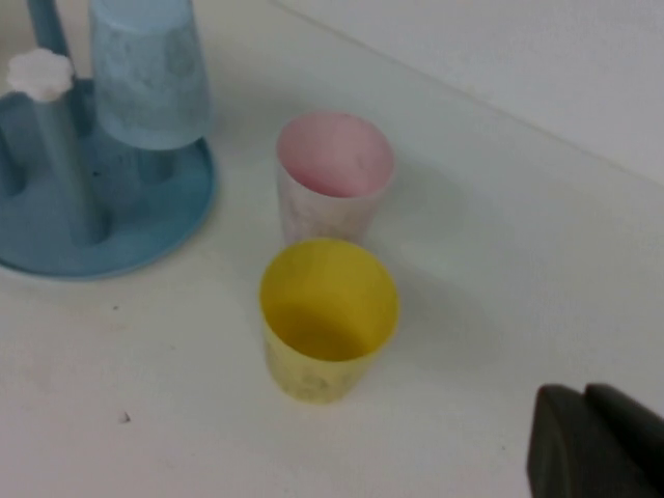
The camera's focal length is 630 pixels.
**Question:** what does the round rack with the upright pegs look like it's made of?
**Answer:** Blue plastic

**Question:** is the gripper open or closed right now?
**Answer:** Can't say for sure, since only a dark part that may be the gripper shows at the bottom right corner.

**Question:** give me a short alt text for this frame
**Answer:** Plastic cups and a blue cup rack on a white table

**Question:** Distance from the yellow cup seen at column 326, row 315 to the point at column 556, row 329 in metres?
**Answer:** My estimate is 0.170 meters.

**Question:** Tell me the distance from the viewpoint to the yellow cup seen at column 326, row 315. I need it in metres.
**Answer:** 0.400 meters from the camera.

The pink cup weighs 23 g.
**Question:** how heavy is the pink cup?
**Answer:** The pink cup weighs 23 g.

**Question:** Work out how far the point at column 595, row 357 is from the camera's viewpoint. I need it in metres.
**Answer:** It's 0.439 meters away.

